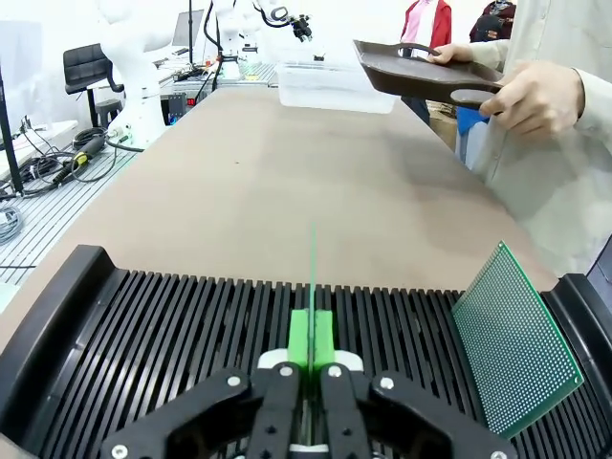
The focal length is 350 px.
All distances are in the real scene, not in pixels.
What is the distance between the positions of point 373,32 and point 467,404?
10.881 ft

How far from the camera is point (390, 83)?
0.35 metres

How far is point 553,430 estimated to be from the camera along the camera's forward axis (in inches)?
6.37

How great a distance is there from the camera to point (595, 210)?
0.39 m

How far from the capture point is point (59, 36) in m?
2.04

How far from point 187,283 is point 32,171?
0.88 m

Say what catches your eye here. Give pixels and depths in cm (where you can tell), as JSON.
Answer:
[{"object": "rack", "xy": [173, 330], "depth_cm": 22.8}, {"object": "PCB", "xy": [313, 277]}]

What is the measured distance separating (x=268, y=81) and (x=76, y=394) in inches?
76.25

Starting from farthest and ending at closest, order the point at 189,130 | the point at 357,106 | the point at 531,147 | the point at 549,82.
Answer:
the point at 357,106, the point at 189,130, the point at 531,147, the point at 549,82

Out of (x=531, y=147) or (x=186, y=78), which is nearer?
(x=531, y=147)

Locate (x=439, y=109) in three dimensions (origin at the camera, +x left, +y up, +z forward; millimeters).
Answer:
(-1335, 1309, 3080)

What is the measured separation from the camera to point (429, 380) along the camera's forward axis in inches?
8.18

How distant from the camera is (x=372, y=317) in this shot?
0.25 meters

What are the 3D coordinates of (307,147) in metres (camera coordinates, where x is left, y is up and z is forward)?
(-0.003, 0.164, 0.592)

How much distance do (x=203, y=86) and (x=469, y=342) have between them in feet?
6.47

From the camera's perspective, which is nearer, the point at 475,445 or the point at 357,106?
the point at 475,445

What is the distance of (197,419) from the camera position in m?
0.09

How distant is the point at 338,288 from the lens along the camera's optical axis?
0.28 metres
